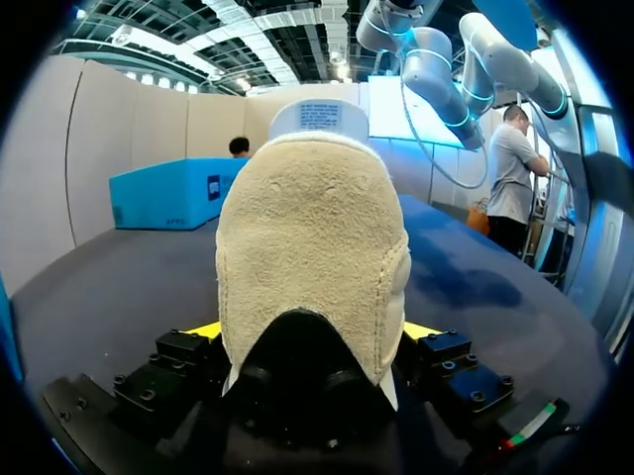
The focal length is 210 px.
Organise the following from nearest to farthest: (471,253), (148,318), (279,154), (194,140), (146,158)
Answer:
1. (279,154)
2. (148,318)
3. (471,253)
4. (146,158)
5. (194,140)

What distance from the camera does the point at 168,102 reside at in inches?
55.91

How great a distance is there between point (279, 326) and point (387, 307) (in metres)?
0.03

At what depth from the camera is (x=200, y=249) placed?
0.913 ft

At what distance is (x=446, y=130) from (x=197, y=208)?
195.8 centimetres

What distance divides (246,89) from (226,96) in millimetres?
3014

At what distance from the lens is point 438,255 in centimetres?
27.7

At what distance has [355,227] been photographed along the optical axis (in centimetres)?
6.0

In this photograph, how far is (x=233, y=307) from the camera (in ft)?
0.20

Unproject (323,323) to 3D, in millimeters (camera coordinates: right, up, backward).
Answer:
(2, -23, -55)

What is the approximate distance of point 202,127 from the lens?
193.6cm

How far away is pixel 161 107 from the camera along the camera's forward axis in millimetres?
1366

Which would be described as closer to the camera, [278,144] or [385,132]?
[278,144]

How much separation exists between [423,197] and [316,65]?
441.8cm

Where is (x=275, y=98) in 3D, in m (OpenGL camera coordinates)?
(-0.471, 1.736, -2.070)

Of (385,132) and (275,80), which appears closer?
(385,132)

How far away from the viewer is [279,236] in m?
0.06

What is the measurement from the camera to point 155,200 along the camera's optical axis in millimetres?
338

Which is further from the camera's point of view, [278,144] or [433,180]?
[433,180]

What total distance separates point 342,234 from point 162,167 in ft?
1.37

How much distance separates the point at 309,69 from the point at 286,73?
2.398ft

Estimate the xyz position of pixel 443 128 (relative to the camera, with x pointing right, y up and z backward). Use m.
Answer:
(1.134, 1.009, -1.395)

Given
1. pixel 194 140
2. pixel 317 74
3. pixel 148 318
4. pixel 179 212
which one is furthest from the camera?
pixel 317 74
